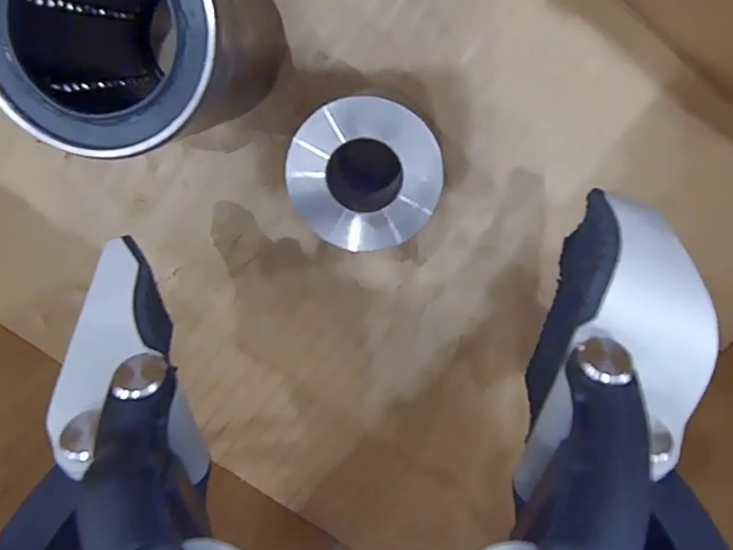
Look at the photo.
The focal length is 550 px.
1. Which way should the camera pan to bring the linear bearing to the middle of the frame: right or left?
Left.
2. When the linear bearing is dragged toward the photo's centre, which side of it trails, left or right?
Left.
